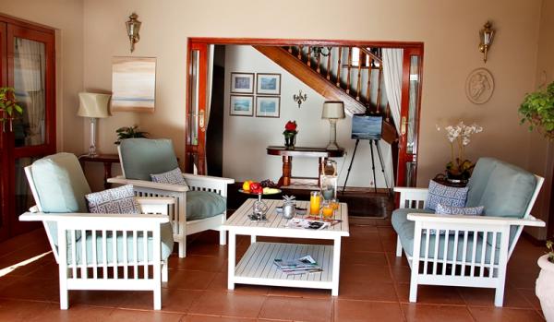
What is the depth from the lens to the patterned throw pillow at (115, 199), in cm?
339.3
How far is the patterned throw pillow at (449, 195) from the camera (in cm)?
411.7
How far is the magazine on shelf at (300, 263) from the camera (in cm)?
368.8
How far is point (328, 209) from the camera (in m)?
3.785
